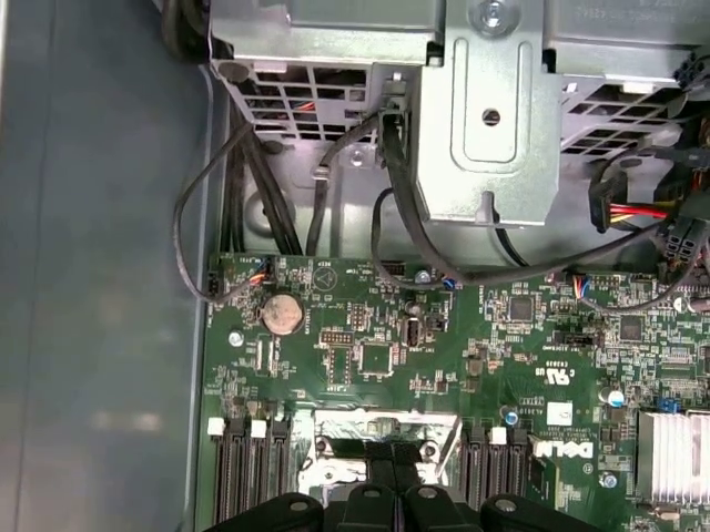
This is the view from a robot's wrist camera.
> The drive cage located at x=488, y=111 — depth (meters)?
It's roughly 0.148 meters from the lens.
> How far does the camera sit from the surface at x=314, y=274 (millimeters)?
227 millimeters or so.
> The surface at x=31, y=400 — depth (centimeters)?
Close to 10.7 centimeters.
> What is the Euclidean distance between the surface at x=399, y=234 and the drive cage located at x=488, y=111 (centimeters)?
10.2 centimeters
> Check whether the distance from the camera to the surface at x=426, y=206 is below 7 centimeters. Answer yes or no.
no
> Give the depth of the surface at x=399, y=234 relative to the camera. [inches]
It's 9.5 inches away.
